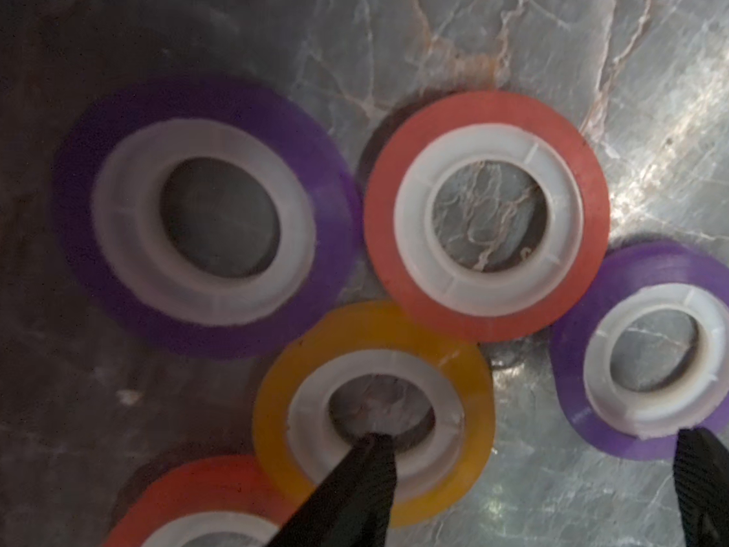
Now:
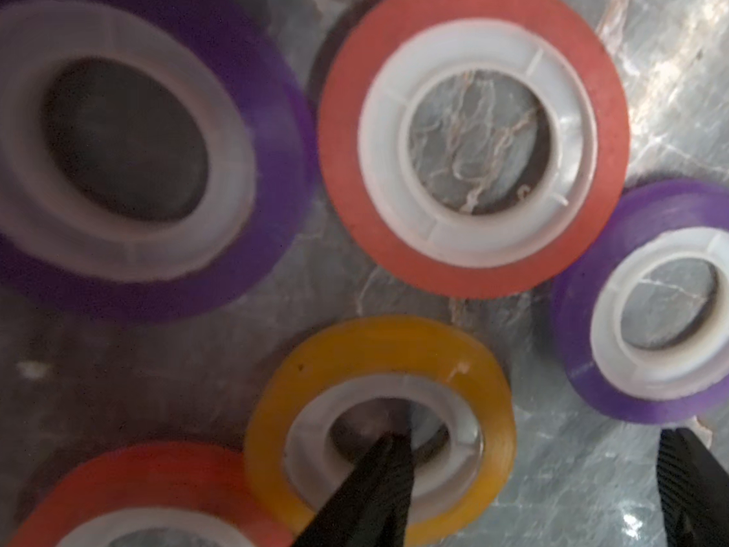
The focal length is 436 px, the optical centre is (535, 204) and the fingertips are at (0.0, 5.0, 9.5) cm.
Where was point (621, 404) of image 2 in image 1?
[615, 442]
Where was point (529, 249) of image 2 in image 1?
[530, 301]
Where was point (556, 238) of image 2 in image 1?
[552, 291]
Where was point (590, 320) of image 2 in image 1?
[583, 361]
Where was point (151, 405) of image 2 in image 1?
[216, 428]
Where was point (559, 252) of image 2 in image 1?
[555, 302]
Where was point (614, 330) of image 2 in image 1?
[604, 372]
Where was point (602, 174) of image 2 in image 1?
[588, 239]
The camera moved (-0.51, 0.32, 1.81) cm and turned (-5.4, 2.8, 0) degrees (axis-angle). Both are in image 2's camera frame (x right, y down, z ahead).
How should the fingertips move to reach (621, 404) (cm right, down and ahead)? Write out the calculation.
Same point in image 1: (615, 442)
Lens distortion: small
Without the rotation = (615, 442) rotated by (5.4, -2.8, 0) degrees = (590, 390)
Disparity in x = 590 - 621 = -31 px
Pixels from centre = 590 - 535 = 55 px
Depth = (focal length * move right - pixels from centre * move ahead) / disparity = (436 * (-0.51) - 55 * 1.81) / (-31) = (-222.36 - 99.55) / (-31) = -321.91 / (-31) = 10.4 cm
Right of the camera: about 2.0 cm
Down from the camera: about 4.5 cm
Offset = (right, down, depth) - fingertips = (2.0, 4.5, 10.4) - (0.0, 5.0, 9.5) = (2.0, -0.5, 0.9) cm
Is that point where the fingertips would close? maybe
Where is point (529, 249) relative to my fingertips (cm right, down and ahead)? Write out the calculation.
Same point in image 1: (530, 301)
Lens distortion: small
Without the rotation = (530, 301) rotated by (5.4, -2.8, 0) degrees = (509, 259)
Disparity in x = 509 - 529 = -20 px
Pixels from centre = 509 - 535 = -26 px
Depth = (focal length * move right - pixels from centre * move ahead) / disparity = (436 * (-0.51) - (-26) * 1.81) / (-20) = (-222.36 - (-47.06)) / (-20) = -175.3 / (-20) = 8.8 cm
Right of the camera = (x - centre x) * depth / focal length = (529 - 535) * 8.8 / 436 = -0.1 cm
Down from the camera = (y - centre y) * depth / focal length = (249 - 204) * 8.8 / 436 = 0.9 cm
Offset = (right, down, depth) - fingertips = (-0.1, 0.9, 8.8) - (0.0, 5.0, 9.5) = (-0.1, -4.1, -0.7) cm
Is that point where the fingertips would close? no
